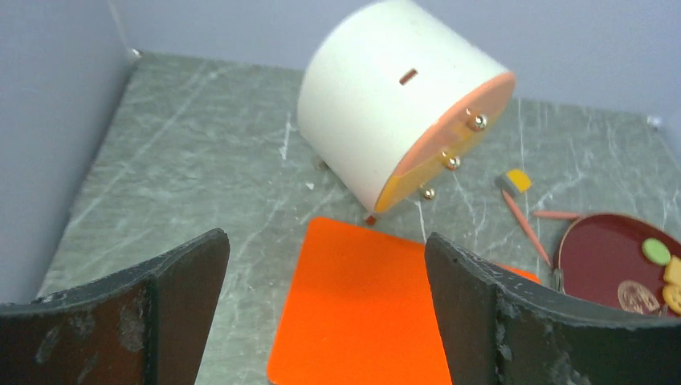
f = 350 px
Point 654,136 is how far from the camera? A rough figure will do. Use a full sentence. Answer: The distance between the lens and point 654,136 is 30 inches.
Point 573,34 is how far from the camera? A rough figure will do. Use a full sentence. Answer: The distance between the lens and point 573,34 is 25 inches.
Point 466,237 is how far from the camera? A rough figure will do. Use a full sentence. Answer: The distance between the lens and point 466,237 is 22 inches.
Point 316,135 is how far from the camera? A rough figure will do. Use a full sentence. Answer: The distance between the lens and point 316,135 is 18 inches.
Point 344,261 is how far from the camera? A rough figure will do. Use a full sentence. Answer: The distance between the lens and point 344,261 is 17 inches.
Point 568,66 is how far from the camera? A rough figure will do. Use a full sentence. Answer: The distance between the lens and point 568,66 is 27 inches.
